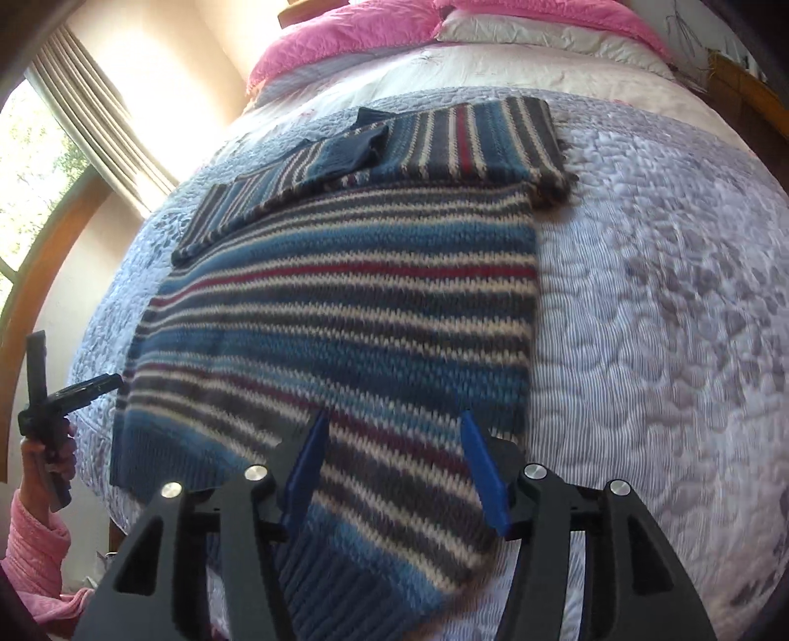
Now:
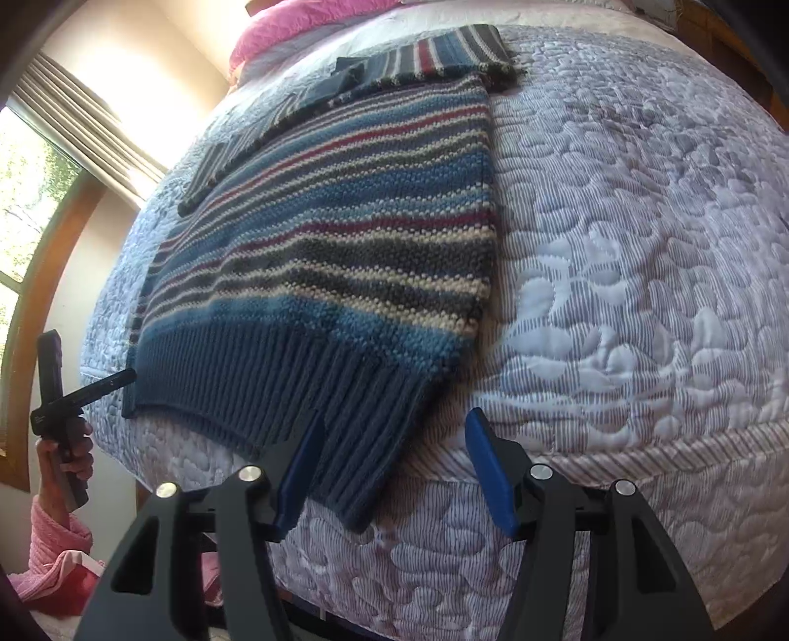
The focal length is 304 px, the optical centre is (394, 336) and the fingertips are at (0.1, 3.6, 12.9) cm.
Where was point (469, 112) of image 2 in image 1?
[514, 271]
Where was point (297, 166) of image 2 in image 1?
[296, 283]
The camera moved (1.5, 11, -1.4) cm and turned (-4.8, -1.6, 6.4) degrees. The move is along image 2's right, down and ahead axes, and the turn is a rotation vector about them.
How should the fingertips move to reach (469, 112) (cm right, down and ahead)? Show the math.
In image 1: (514, 271)
Lens distortion: too large to triangulate
Depth by eye ≈ 17.9 cm
Right of the camera ≈ 5.7 cm
Down from the camera ≈ -17.0 cm
Offset = (right, down, depth) - fingertips = (5.7, -17.0, 17.9) - (0.1, 3.6, 12.9) = (5.6, -20.6, 5.0) cm
If I closed now, would that point be between the fingertips? no
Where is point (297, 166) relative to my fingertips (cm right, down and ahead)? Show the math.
In image 1: (296, 283)
Lens distortion: too large to triangulate
Depth by eye ≈ 25.2 cm
Right of the camera ≈ -9.5 cm
Down from the camera ≈ -16.6 cm
Offset = (right, down, depth) - fingertips = (-9.5, -16.6, 25.2) - (0.1, 3.6, 12.9) = (-9.6, -20.2, 12.3) cm
If I closed now, would that point be between the fingertips? no
